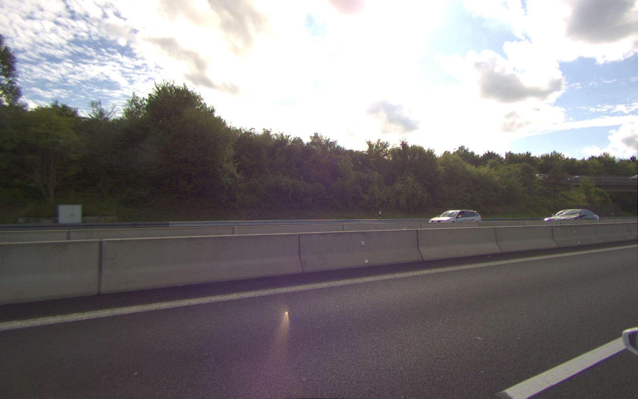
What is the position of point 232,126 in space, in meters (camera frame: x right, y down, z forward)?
(-7.28, -5.97, 26.87)

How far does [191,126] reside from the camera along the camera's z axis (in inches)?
955

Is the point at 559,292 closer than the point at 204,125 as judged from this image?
Yes

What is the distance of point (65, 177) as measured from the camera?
76.6 feet

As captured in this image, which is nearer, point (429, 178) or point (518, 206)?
point (429, 178)

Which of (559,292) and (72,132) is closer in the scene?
(559,292)

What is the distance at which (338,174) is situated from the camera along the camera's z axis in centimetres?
3619

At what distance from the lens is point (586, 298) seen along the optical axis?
5.45 metres

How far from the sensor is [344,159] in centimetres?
3353

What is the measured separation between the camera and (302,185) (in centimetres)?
3115

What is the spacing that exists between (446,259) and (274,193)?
22.1m

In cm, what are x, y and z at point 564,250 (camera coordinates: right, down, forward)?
(805, 154, 1082)

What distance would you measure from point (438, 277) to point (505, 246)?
523 cm

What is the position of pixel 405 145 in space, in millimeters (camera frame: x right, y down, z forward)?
(10167, -6594, 39655)

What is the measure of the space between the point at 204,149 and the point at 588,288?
25271mm

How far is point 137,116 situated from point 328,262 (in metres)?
26.6

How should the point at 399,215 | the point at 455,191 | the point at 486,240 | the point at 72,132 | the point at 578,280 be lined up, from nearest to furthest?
the point at 578,280
the point at 486,240
the point at 72,132
the point at 399,215
the point at 455,191

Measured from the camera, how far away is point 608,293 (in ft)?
18.8

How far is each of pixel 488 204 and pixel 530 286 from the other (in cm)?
4485

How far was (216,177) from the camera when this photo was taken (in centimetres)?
2500

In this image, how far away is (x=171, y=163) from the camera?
2394 centimetres

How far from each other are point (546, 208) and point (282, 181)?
147ft

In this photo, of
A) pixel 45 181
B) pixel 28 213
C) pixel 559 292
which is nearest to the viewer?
pixel 559 292
